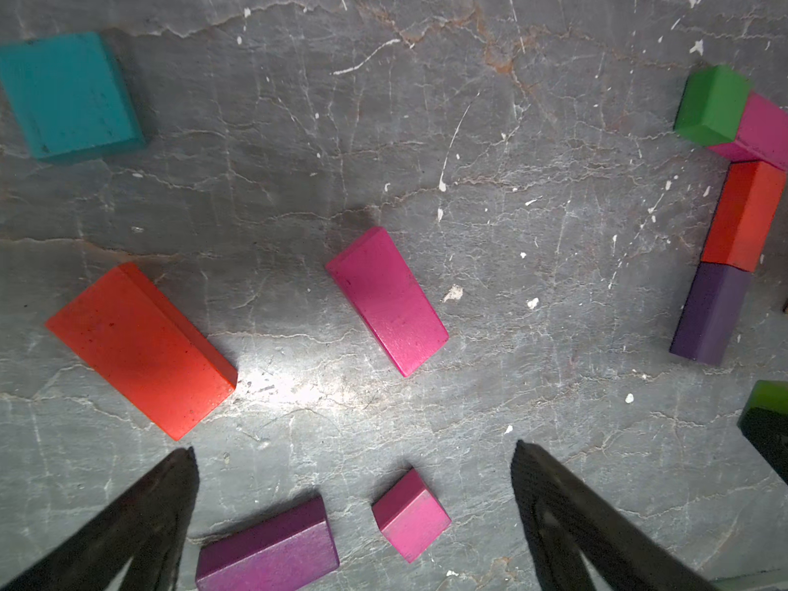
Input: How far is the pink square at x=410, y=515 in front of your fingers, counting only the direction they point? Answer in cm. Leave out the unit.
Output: 3.7
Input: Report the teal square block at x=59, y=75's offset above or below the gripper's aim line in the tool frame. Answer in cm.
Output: up: 9.6
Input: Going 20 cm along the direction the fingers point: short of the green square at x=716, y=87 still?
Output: no
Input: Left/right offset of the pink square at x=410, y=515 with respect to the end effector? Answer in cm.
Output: right: 2.8
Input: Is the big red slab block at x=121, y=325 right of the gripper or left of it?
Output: left
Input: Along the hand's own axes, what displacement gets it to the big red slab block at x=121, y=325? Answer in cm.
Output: left: 8.2, up: 2.3, forward: 3.5
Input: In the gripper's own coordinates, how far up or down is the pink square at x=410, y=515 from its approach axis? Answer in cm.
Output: down: 8.5
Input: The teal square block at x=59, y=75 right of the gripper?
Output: no
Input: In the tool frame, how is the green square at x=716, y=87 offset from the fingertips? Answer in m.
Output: right: 0.194, up: 0.096, forward: 0.140
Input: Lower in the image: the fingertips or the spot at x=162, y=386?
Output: the fingertips
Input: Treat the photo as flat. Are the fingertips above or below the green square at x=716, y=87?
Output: below
